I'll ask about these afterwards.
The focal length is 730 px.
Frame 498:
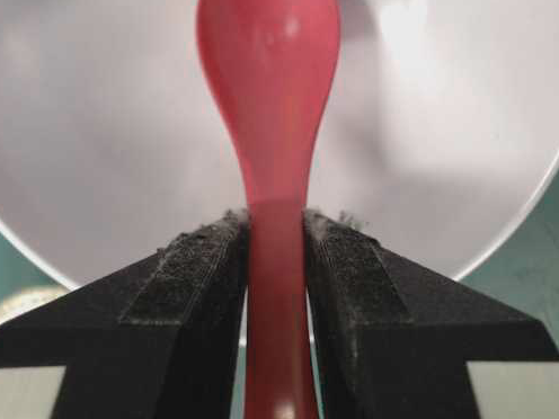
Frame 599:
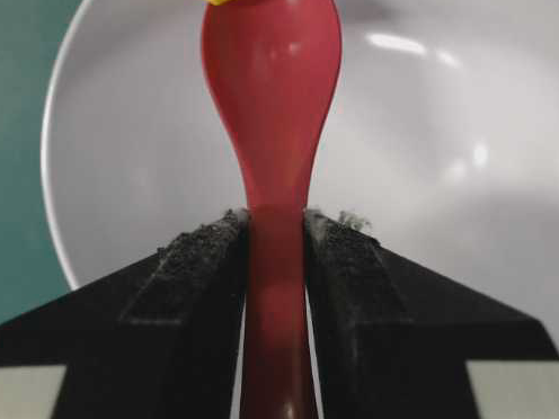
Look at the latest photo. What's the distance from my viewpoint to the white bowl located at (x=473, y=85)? About 21.9 centimeters.
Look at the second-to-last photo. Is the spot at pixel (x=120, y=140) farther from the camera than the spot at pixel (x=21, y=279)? No.
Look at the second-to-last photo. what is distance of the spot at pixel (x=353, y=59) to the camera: About 20.7 centimeters.
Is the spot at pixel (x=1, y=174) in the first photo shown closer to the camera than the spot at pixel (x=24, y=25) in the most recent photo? Yes.
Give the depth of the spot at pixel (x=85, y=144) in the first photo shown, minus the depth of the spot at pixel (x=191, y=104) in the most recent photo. -3.0 centimeters.
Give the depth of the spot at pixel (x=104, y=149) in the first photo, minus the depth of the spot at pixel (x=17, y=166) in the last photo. -6.7 centimeters.
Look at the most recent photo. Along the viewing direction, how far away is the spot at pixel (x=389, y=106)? About 22.8 centimeters.
